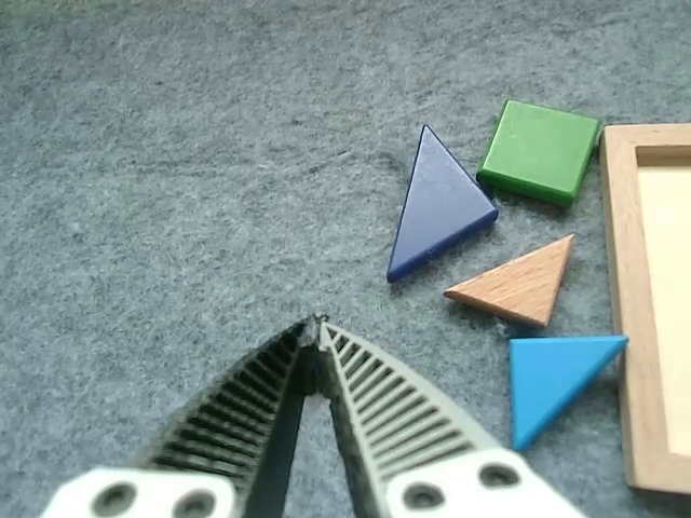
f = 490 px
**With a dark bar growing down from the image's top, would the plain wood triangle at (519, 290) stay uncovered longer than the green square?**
yes

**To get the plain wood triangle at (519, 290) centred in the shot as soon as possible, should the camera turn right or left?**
right

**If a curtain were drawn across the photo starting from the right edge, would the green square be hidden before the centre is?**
yes

